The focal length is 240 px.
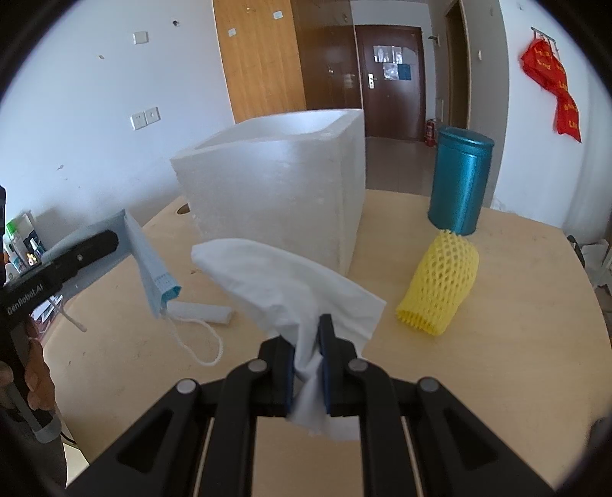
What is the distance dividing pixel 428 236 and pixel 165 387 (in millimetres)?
375

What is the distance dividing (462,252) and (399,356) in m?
0.123

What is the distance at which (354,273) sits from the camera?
0.268 m

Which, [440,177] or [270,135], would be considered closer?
[440,177]

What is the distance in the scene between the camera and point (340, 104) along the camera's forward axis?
2.043 m

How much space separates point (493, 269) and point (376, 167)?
2.468 metres

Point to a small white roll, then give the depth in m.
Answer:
[203, 312], 0.249 m

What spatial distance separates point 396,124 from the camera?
315.2 cm

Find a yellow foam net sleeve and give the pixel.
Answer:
(440, 283)

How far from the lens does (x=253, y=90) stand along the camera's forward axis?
50.89 inches

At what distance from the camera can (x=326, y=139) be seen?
0.144 meters

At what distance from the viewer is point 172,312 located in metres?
0.252

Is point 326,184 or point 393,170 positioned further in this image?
point 393,170

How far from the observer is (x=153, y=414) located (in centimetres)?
4.8

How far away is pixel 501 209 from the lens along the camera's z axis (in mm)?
1129

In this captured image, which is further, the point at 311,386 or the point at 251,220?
the point at 251,220

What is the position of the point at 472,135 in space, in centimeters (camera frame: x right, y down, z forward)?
(22.1, -16.6, 22.1)

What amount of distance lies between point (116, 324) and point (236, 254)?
293mm

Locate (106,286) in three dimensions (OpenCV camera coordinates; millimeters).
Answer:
(-365, 48, 309)

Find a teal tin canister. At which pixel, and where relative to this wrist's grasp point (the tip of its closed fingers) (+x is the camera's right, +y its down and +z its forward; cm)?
[459,180], offset (19.9, -14.1, 11.7)

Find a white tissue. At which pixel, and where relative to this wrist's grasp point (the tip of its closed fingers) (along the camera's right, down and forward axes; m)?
(283, 283), offset (-0.012, -0.026, -0.024)
